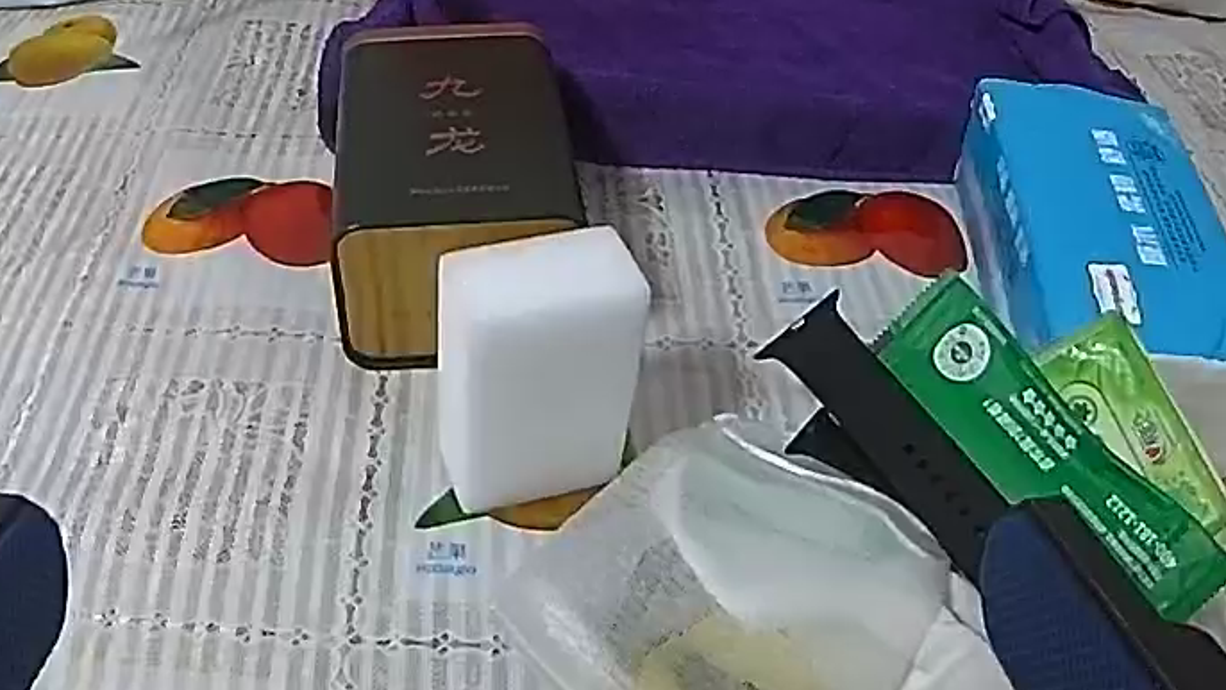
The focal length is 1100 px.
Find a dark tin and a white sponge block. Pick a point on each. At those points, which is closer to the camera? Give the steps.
Dark tin: pixel (449, 167), depth ≈ 35.2 cm
White sponge block: pixel (542, 372), depth ≈ 28.9 cm
Depths: 28.9 < 35.2
Closer to the camera: white sponge block
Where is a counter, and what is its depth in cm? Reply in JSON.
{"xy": [226, 524], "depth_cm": 30.9}
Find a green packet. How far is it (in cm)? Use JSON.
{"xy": [1057, 471], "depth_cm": 26.1}
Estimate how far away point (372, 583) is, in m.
0.29
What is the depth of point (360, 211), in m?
0.34
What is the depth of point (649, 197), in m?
0.44
